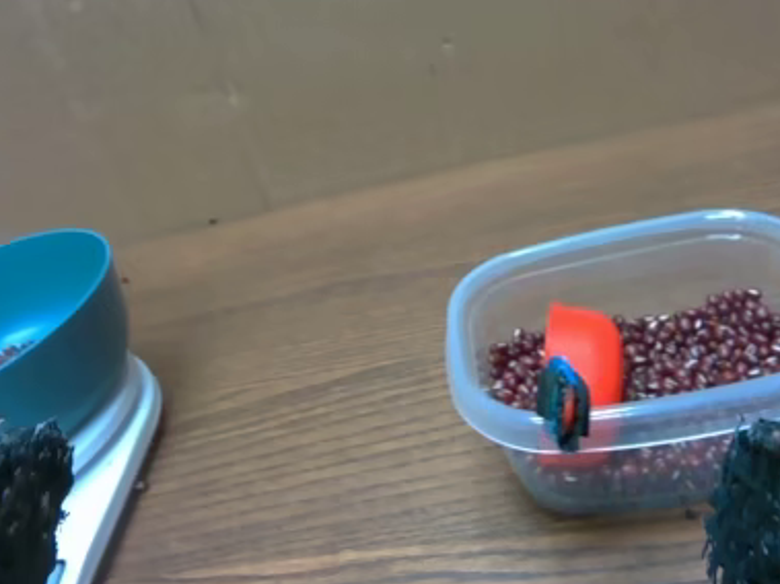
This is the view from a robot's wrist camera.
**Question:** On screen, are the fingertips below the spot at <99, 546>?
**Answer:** No.

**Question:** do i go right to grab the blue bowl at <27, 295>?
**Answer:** no

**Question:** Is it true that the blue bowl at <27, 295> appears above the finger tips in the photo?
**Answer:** Yes.

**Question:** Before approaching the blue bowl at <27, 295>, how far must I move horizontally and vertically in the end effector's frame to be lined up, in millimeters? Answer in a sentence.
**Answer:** Aligning the claw with the blue bowl at <27, 295> in gripper coordinates takes 242 mm left and 153 mm down.

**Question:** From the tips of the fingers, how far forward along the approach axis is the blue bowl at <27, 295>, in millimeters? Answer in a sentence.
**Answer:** Ignoring sideways offset, the blue bowl at <27, 295> is ahead of the fingertips along the approach axis by 296 mm.

